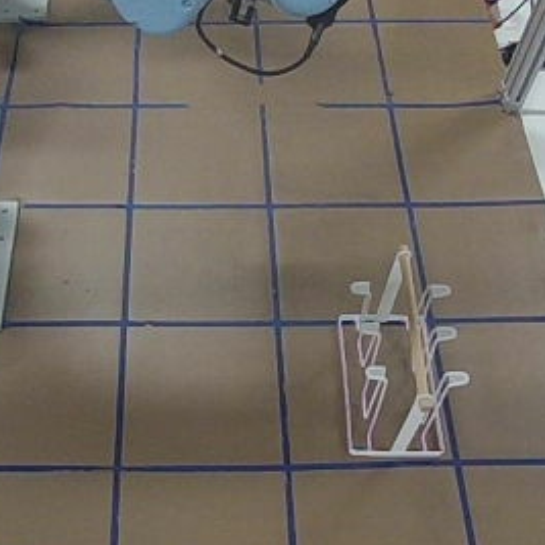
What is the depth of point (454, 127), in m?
1.393
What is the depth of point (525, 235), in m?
1.262
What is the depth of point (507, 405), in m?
1.111
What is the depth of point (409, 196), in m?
1.306
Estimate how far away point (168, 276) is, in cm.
122.8
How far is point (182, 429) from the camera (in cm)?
109.3
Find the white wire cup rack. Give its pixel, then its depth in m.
(394, 390), 1.117 m
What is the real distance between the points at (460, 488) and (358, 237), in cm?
45.2
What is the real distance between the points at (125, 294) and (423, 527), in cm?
57.0
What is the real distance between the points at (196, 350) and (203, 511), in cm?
25.6
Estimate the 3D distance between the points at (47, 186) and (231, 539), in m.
0.699
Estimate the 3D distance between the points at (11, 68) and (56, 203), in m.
0.365
